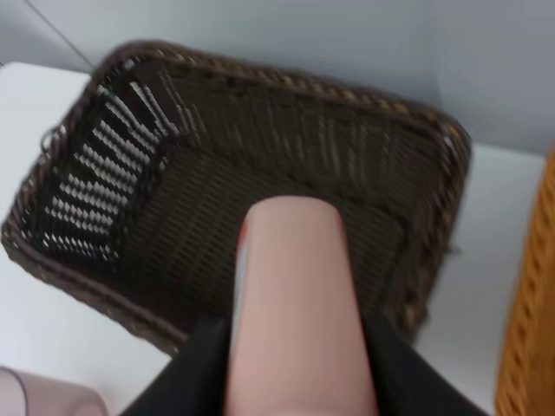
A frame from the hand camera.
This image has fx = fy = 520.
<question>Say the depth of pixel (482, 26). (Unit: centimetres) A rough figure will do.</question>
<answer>About 33 cm from the camera.</answer>
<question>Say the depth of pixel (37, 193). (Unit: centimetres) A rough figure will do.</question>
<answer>About 44 cm from the camera.</answer>
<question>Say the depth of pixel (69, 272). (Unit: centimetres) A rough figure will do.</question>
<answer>About 40 cm from the camera.</answer>
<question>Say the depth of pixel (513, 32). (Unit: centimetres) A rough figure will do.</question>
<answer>About 33 cm from the camera.</answer>
